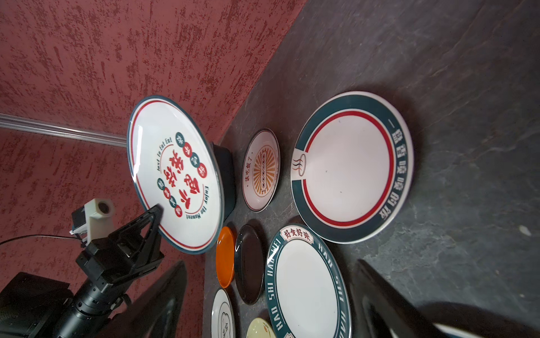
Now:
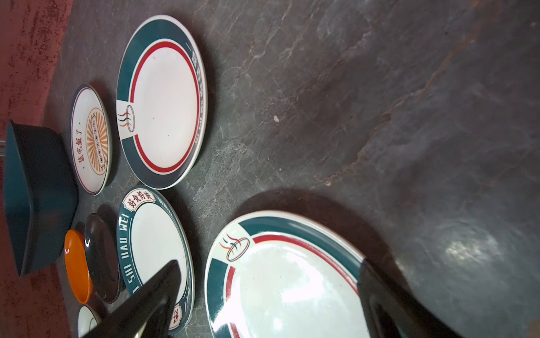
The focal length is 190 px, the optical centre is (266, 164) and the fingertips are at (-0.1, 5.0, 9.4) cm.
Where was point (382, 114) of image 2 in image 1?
out of view
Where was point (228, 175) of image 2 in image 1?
[416, 260]
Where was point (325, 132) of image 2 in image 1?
out of view
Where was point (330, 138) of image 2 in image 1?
out of view
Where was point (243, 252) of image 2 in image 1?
out of view
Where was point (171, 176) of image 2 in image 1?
[339, 232]
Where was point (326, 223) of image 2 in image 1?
out of view
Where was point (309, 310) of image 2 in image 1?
out of view
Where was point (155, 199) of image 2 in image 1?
[314, 242]
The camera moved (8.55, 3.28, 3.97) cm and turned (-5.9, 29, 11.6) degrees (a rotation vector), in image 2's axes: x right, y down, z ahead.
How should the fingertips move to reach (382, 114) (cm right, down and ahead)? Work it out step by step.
In image 1: out of view, so can't triangulate
Depth by eye ≈ 12.1 cm
Right of the camera ≈ 7.4 cm
Down from the camera ≈ -3.0 cm
Offset = (right, down, depth) − fingertips = (7.4, -3.0, 12.1) − (-0.1, 5.0, 9.4) = (7.5, -8.0, 2.7) cm
Is that point where the fingertips would close? no
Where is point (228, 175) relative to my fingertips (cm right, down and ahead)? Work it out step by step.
In image 1: (416, 260)
Lens distortion: small
Without the rotation = (416, 260) rotated by (5.9, -29, -11.6) degrees = (305, 203)
Disparity in x = 305 − 228 = 77 px
Pixels from centre = 305 − 266 = 39 px
Depth = (focal length × move right − pixels from centre × move ahead) / disparity = (190 × 8.55 − 39 × 3.97) / 77 = (1624.5 − 154.83) / 77 = 1469.67 / 77 = 19.1 cm
Right of the camera = (x − centre x) × depth / focal length = (228 − 266) × 19.1 / 190 = -3.8 cm
Down from the camera = (y − centre y) × depth / focal length = (175 − 164) × 19.1 / 190 = 1.1 cm
Offset = (right, down, depth) − fingertips = (-3.8, 1.1, 19.1) − (-0.1, 5.0, 9.4) = (-3.7, -3.9, 9.7) cm
Is that point where the fingertips would close? no
